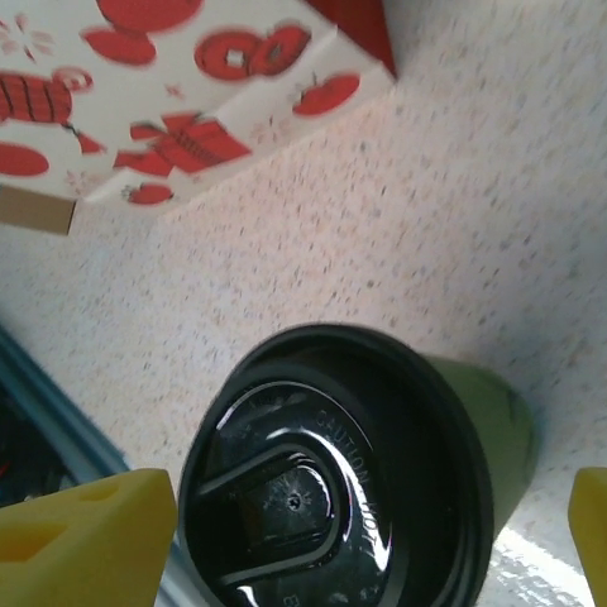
Sliding the camera sideways to get the red-and-white printed paper bag at pixel (129,104) out of the shot quickest, which way should it move, right or left?
Right.

A card covers exactly one half of the image, left or right. Which half must it be if the part of the red-and-white printed paper bag at pixel (129,104) is showing?
Right.

